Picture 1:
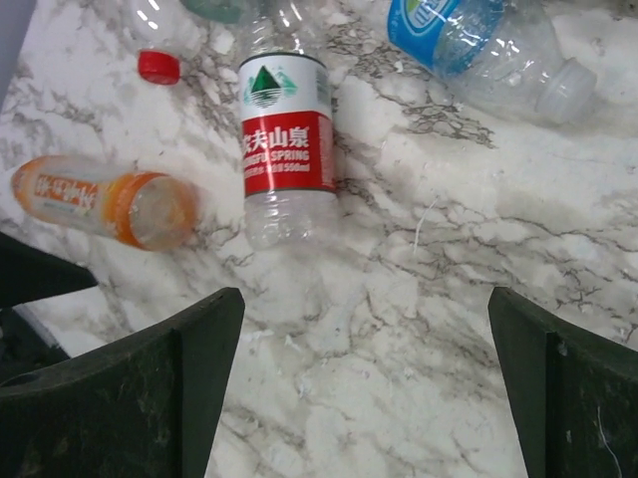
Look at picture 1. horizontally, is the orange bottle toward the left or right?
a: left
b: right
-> a
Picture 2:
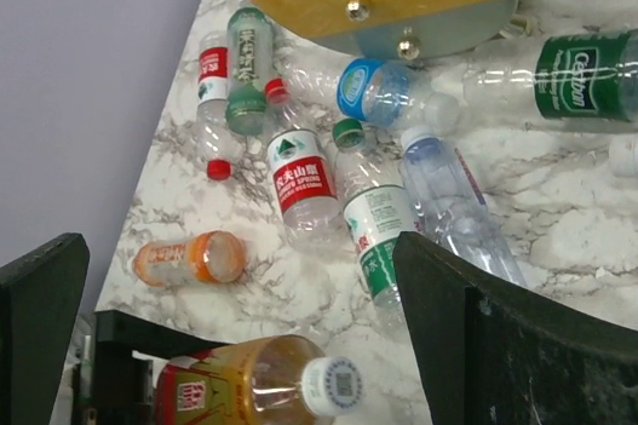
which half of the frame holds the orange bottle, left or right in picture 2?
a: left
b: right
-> a
